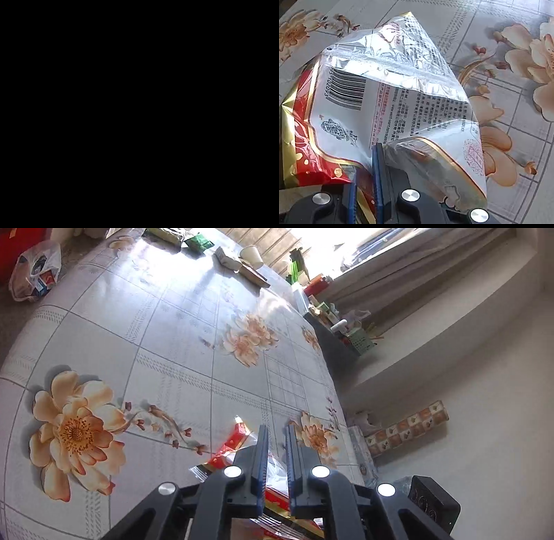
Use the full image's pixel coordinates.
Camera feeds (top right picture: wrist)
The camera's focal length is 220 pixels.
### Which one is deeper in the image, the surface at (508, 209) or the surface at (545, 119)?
the surface at (545, 119)

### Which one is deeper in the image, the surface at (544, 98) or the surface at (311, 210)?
the surface at (544, 98)

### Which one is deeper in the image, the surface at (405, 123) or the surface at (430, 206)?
the surface at (405, 123)

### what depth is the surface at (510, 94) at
16.0 cm

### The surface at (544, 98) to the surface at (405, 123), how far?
11.5 cm

